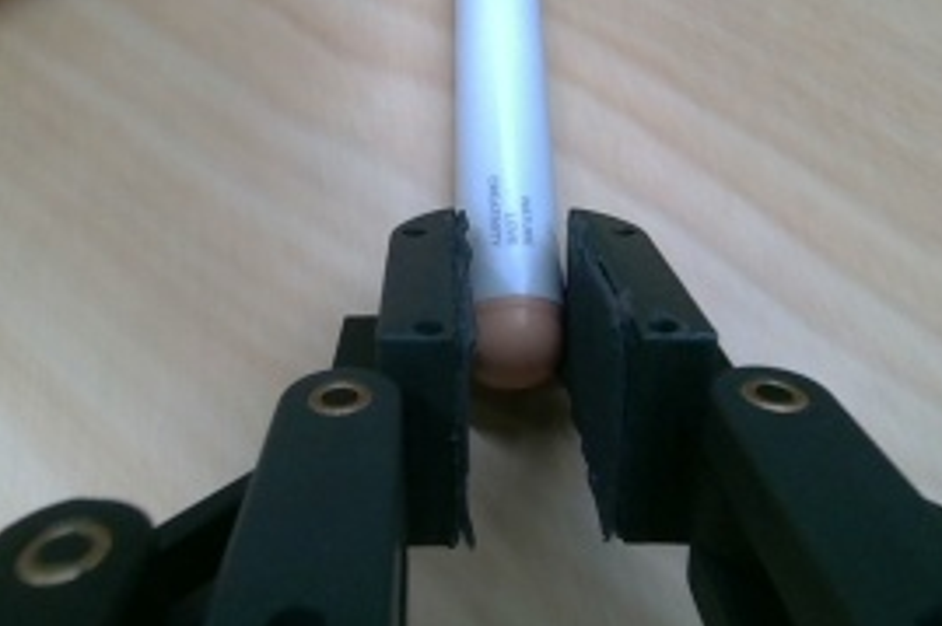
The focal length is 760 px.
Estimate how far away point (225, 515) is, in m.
0.065
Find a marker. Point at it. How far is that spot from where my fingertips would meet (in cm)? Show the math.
Where the fingertips would meet: at (510, 264), depth ≈ 11.2 cm
Marker: at (506, 169), depth ≈ 9.8 cm
Ahead = object depth − fingertip depth = 9.8 − 11.2 = -1.4 cm
Right of the fingertips ≈ -0.2 cm
Down from the fingertips ≈ -1.3 cm
Total distance = √(ahead² + right² + down²) = √((-1.4)² + (-0.2)² + (-1.3)²) = 1.9 cm
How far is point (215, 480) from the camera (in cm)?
10.2
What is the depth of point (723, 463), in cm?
6.4
